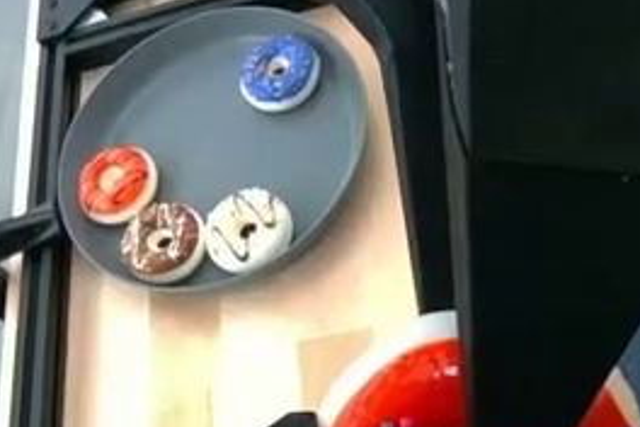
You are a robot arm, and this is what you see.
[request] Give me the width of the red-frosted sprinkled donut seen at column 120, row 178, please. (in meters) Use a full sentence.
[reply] The real width of the red-frosted sprinkled donut seen at column 120, row 178 is roughly 0.049 meters.
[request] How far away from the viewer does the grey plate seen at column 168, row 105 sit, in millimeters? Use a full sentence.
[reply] The grey plate seen at column 168, row 105 sits 499 millimeters from the camera.
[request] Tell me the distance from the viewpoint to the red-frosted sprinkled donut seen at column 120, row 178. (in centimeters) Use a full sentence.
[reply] From the lens, the red-frosted sprinkled donut seen at column 120, row 178 is about 47.0 centimeters away.
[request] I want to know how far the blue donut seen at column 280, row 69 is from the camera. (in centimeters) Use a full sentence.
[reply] From where the picture was taken, the blue donut seen at column 280, row 69 is about 47.7 centimeters away.
